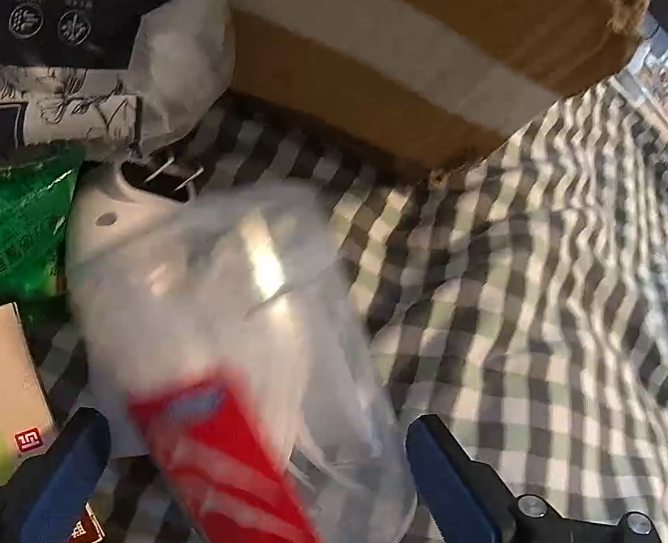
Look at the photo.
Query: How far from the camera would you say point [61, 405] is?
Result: Depth: 11.1cm.
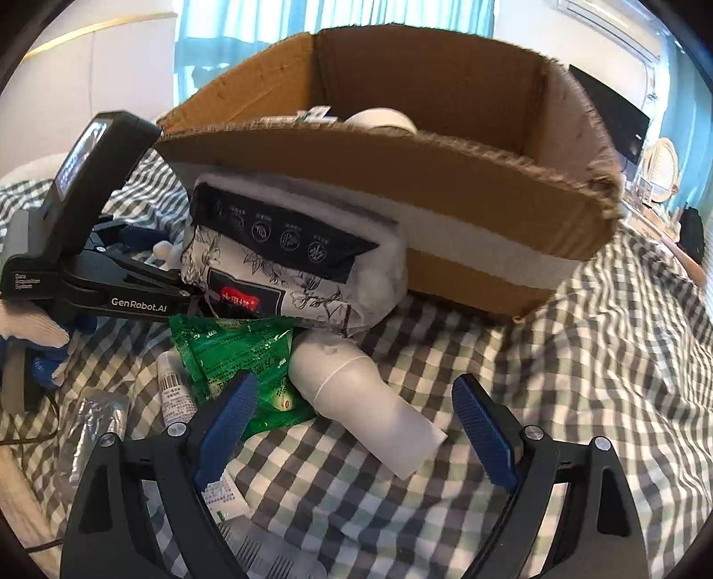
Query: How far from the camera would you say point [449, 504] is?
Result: Depth: 10.3cm.
